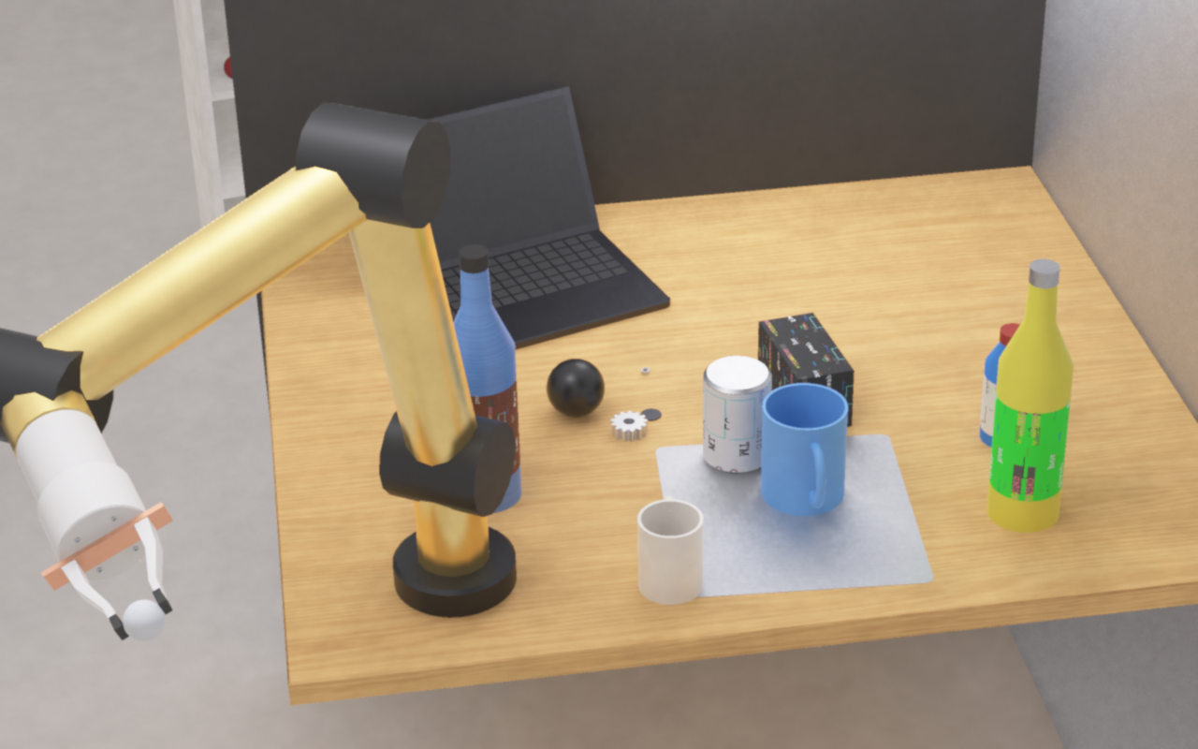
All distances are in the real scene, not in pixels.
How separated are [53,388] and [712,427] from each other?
82.1 cm

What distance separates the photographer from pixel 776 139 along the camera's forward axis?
10.443 feet

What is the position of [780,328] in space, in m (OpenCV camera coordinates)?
(0.206, -0.053, 2.781)

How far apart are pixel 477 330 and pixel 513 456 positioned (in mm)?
144

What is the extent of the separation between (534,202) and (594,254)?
102mm

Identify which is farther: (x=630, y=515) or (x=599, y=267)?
(x=599, y=267)

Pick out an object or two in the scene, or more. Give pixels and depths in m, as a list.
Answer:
- gear [629,426]: 2.726 m
- bottle [1031,413]: 2.488 m

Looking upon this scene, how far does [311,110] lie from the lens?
3062 mm

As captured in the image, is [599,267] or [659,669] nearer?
[599,267]

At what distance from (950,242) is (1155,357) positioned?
34.6 cm

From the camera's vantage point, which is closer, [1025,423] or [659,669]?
[1025,423]

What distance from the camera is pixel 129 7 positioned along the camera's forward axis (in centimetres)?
556.2

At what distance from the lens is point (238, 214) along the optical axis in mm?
2120

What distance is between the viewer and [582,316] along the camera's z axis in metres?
2.933

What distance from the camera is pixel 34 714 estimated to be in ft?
11.408

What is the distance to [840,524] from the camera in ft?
8.483

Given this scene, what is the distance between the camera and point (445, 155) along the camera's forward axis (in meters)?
2.163

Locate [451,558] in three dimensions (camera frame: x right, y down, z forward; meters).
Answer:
(-0.148, 0.185, 2.454)
